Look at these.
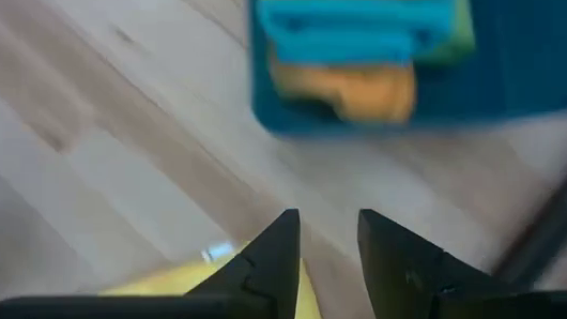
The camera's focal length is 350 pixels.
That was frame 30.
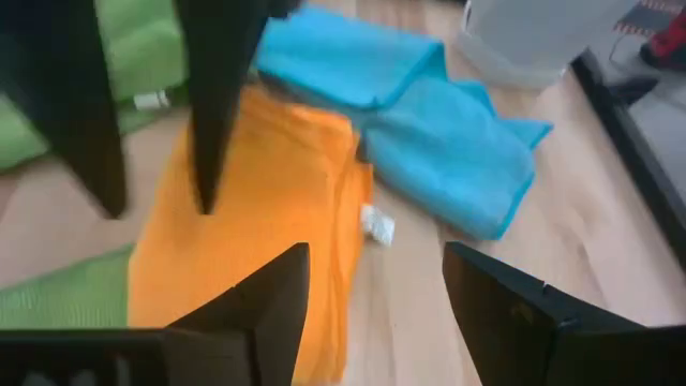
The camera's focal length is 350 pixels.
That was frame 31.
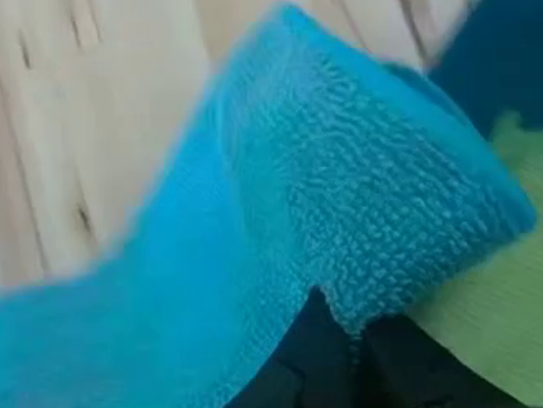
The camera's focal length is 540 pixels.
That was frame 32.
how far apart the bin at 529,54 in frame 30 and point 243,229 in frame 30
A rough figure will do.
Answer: Roughly 24 centimeters.
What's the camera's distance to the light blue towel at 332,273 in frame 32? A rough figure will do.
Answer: Roughly 11 centimeters.
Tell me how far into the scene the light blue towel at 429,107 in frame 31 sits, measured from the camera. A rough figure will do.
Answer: Roughly 28 centimeters.
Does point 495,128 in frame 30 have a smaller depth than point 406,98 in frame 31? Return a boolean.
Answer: True
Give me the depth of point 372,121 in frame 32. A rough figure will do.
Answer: Roughly 10 centimeters.
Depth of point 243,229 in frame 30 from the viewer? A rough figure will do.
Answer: Roughly 25 centimeters.
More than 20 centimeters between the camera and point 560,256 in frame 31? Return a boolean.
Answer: True
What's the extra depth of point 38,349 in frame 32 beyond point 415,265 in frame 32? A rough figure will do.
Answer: Roughly 13 centimeters.
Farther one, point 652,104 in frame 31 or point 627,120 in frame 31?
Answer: Point 652,104 in frame 31.
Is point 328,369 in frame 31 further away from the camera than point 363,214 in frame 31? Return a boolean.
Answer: False
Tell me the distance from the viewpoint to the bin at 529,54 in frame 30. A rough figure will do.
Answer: Roughly 23 centimeters.
